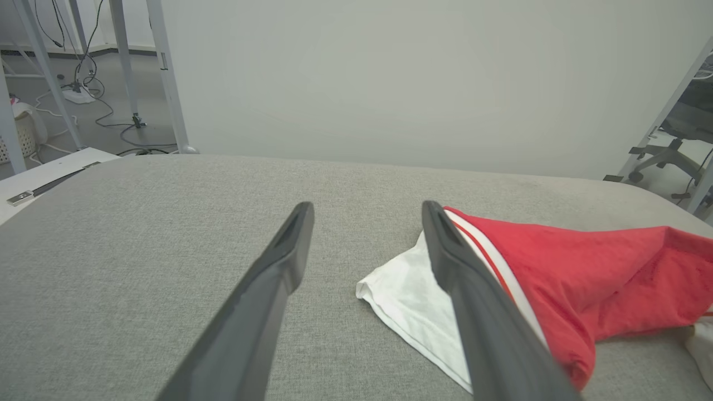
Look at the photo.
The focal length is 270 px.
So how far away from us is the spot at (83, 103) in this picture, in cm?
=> 124.8
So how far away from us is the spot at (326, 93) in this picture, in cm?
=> 56.4
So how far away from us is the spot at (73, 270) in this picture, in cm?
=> 20.8
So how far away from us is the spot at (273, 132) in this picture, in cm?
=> 60.7
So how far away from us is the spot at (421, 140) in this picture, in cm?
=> 63.2
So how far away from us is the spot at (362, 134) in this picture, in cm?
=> 61.9
